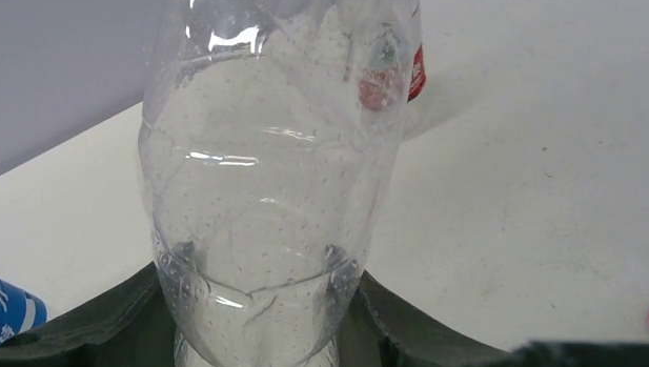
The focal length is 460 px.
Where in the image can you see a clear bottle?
[269, 186]

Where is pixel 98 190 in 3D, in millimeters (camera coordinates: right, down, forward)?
(-269, 9, 516)

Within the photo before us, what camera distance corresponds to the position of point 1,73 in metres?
0.503

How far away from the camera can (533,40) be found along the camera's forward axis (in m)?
0.508

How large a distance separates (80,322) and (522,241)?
1.161 ft

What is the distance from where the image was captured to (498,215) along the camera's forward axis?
15.33 inches

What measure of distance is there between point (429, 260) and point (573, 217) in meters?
0.115

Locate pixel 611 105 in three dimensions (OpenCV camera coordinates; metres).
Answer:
(0.254, -0.069, 0.434)

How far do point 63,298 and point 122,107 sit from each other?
0.283 metres

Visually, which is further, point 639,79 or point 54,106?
point 54,106

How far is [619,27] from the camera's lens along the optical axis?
493mm

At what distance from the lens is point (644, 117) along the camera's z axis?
419 mm

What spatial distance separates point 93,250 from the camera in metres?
0.460

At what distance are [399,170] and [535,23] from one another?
0.790 feet

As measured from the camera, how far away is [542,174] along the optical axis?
40.5 centimetres

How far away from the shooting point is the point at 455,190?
412 mm

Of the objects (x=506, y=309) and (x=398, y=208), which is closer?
(x=506, y=309)

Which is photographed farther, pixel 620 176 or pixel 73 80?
pixel 73 80
